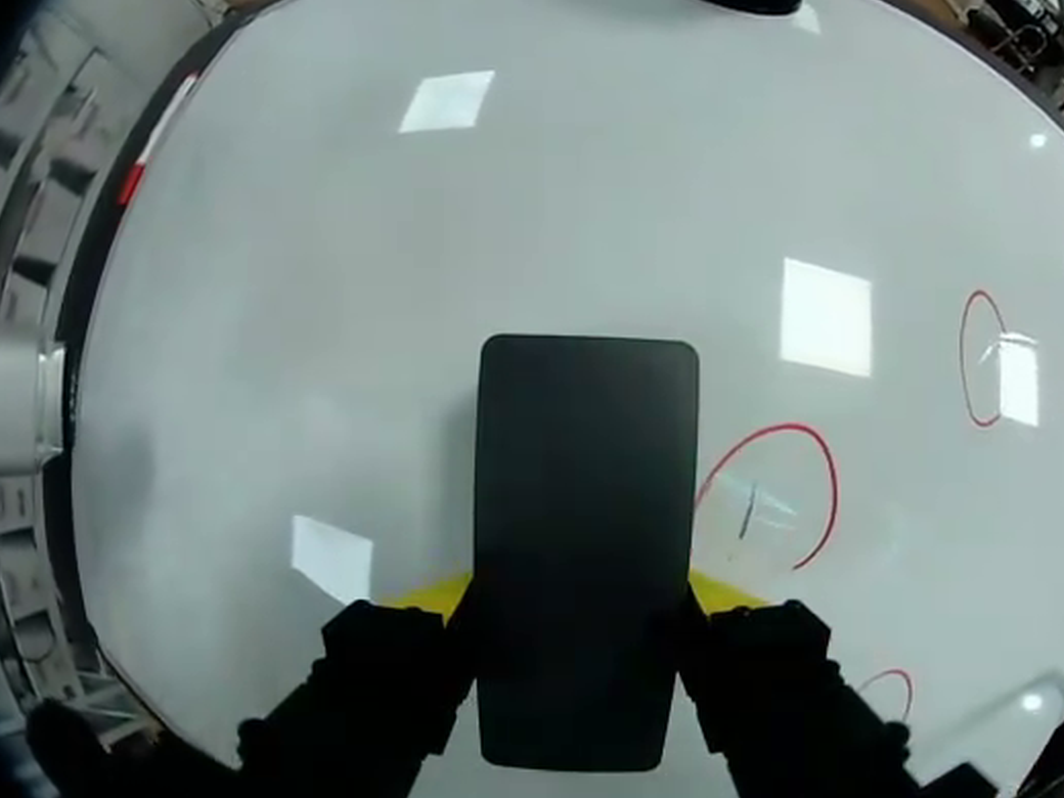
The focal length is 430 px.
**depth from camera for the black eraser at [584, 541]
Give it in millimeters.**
I'd estimate 89 mm.

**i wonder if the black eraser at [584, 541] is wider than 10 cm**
No.

